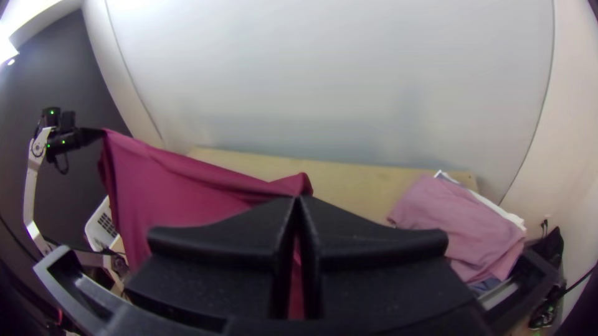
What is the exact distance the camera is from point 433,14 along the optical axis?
0.377 metres

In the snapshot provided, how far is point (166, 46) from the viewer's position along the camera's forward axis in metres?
0.713

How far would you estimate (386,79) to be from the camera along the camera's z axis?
53.7cm

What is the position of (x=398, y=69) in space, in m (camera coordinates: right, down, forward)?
(0.266, -0.196, 0.506)

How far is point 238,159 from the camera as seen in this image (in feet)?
2.791

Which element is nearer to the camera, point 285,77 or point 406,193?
point 406,193

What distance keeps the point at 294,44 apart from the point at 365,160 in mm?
452

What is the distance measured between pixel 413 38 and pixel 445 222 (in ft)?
1.413

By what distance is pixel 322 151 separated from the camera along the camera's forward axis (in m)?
0.772

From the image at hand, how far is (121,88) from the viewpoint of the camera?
105.2 cm

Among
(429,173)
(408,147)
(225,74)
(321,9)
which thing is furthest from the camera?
(225,74)

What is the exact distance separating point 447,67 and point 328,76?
0.345 metres

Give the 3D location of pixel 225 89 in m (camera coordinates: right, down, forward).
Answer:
(-0.277, -0.199, 0.748)

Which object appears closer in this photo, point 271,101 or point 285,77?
point 285,77

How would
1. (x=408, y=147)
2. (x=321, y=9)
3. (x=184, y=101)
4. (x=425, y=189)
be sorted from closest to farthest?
(x=425, y=189) → (x=321, y=9) → (x=408, y=147) → (x=184, y=101)

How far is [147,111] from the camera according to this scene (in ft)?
3.461

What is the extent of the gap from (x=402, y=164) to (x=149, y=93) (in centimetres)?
126.0

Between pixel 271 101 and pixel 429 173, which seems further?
pixel 271 101

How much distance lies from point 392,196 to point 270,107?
0.488 m

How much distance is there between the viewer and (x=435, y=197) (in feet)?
1.168

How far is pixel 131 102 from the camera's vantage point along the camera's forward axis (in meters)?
1.085

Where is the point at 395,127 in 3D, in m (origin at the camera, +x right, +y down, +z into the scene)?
(0.298, -0.048, 0.615)

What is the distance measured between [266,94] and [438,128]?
574 mm
